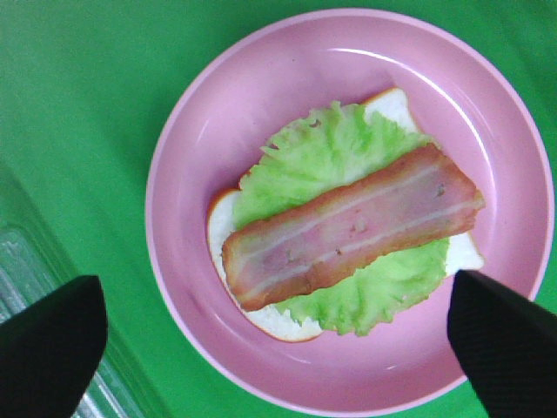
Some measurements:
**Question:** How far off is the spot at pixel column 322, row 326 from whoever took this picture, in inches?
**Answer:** about 8.9 in

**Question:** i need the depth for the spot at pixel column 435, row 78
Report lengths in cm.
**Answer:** about 23.4 cm

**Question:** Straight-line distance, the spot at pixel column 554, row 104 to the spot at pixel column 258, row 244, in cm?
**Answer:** about 19.1 cm

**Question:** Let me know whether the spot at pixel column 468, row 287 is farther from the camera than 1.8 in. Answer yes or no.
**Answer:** yes

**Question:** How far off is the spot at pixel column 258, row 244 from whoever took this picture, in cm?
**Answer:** about 22.1 cm

